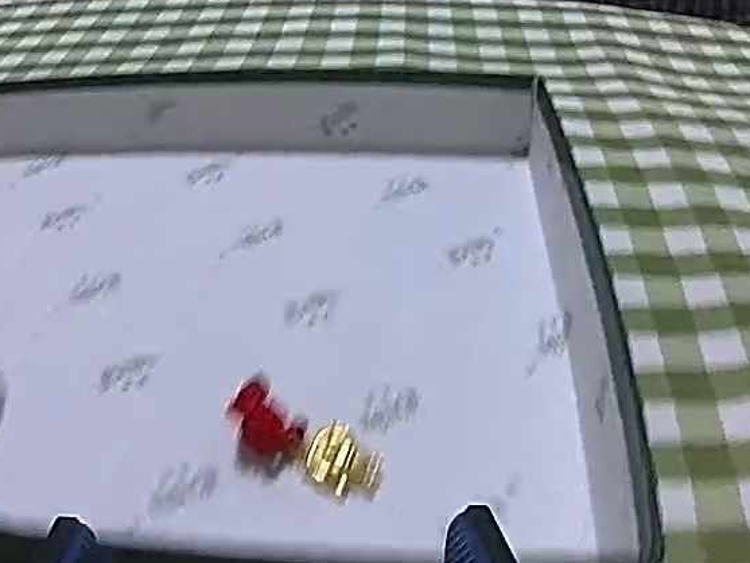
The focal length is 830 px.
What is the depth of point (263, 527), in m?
0.198
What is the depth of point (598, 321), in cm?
20.7
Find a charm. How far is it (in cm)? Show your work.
Location: (333, 458)
Endpoints: (311, 435), (370, 496)
Size in pixels = √((370 − 311)² + (496 − 435)²) = 85 px
Physical size ≈ 2.2 cm
Distance = focal length × physical size ÷ size in pixels = 830 × 2.2 ÷ 85 = 21.5 cm
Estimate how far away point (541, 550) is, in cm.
18.6
